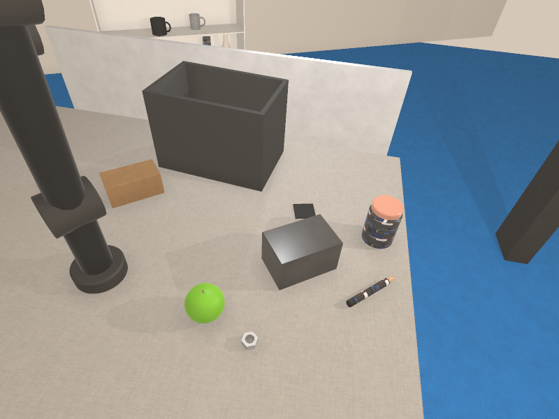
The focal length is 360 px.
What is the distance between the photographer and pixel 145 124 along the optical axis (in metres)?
1.143

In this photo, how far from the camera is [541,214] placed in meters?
1.769

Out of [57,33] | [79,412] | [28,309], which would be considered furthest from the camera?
[57,33]

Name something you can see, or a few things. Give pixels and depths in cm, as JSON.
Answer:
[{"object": "jar", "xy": [382, 221], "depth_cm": 74.8}, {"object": "nut", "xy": [251, 345], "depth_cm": 61.6}, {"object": "box", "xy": [300, 251], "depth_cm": 68.3}]

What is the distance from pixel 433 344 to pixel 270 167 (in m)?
1.223

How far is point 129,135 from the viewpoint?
3.592 ft

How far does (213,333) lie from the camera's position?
2.107 ft

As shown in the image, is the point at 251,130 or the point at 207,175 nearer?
the point at 251,130

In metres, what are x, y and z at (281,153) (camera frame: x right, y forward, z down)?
(0.005, 1.052, -0.163)

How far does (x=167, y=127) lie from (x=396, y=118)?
81.3cm

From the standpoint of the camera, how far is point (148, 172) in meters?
0.869

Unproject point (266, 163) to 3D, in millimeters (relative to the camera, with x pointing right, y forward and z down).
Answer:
(-33, 910, -118)

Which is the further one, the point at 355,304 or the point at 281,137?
the point at 281,137

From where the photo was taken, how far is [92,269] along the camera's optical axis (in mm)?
667

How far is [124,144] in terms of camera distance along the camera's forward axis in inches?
41.55

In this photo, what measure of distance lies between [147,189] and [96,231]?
0.261 m

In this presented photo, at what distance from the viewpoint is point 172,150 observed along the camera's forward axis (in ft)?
3.056

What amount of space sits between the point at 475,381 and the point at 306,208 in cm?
123.1
